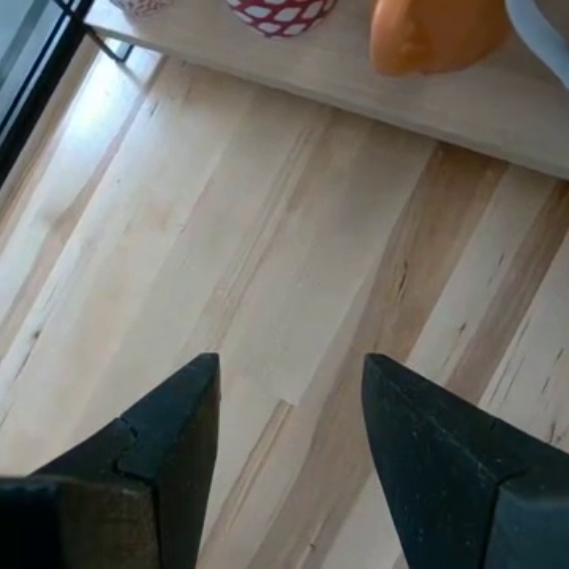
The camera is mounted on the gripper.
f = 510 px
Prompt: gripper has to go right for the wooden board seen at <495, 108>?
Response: Yes

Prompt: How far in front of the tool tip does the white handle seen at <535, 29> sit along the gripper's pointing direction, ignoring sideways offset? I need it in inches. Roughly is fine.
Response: Around 5 inches

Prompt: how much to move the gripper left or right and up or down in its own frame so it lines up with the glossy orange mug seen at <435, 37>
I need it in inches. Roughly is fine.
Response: Right by 3 inches, then up by 3 inches

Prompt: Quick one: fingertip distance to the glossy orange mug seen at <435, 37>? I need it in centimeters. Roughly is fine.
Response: Around 20 centimeters

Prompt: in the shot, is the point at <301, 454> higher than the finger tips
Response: No

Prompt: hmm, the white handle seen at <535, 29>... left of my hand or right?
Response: Right

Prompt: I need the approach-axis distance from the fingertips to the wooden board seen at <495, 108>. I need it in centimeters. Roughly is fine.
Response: Around 19 centimeters

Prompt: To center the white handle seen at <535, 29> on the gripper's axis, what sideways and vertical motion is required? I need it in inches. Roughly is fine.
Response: Right by 4 inches, then up by 3 inches

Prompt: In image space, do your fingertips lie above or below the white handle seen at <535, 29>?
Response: Below

